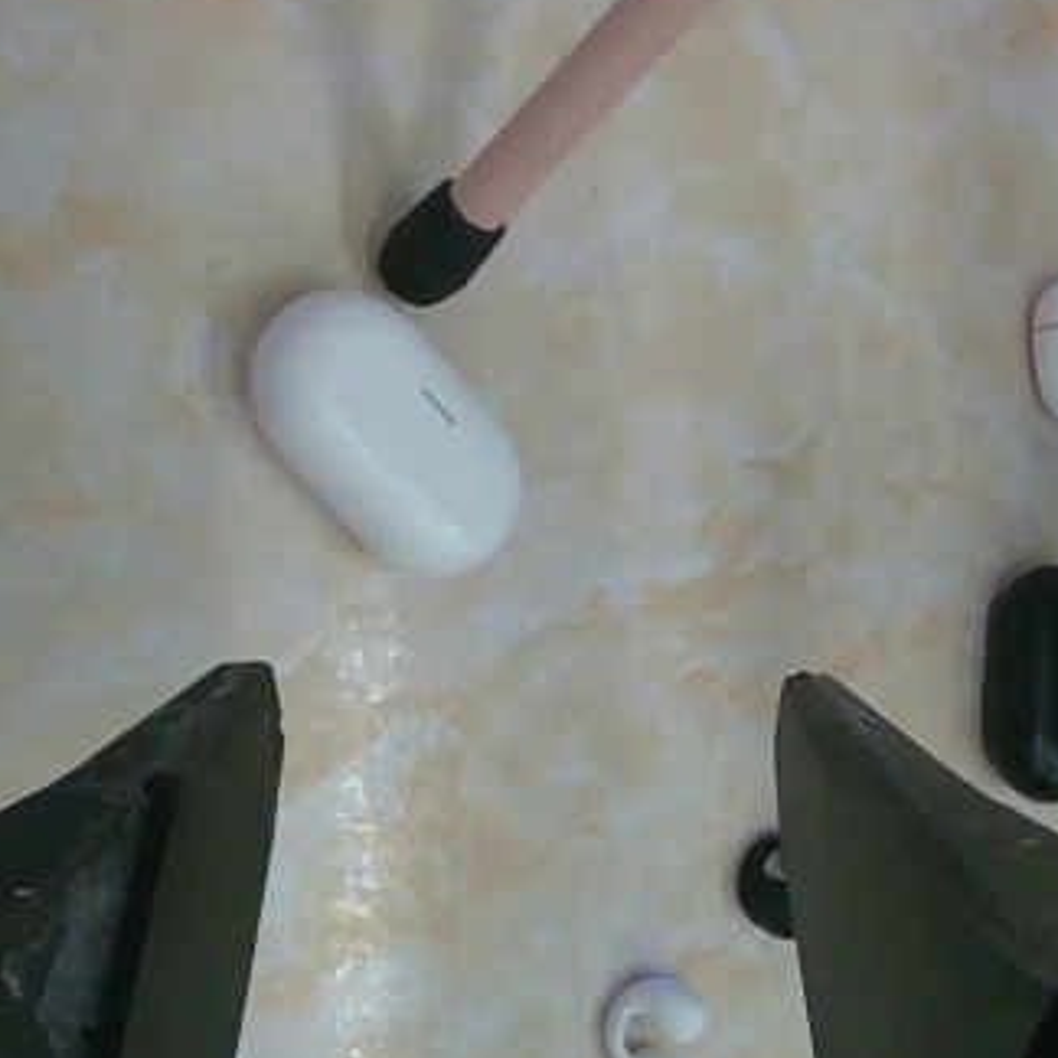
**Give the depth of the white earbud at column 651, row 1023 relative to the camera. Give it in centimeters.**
~33.7 cm.

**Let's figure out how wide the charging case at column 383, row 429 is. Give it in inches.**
~1.5 in.

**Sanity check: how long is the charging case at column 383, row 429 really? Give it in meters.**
~0.066 m.

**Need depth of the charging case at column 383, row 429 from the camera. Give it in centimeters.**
~28.5 cm.

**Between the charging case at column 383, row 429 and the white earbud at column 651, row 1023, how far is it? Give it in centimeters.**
~15.9 cm.

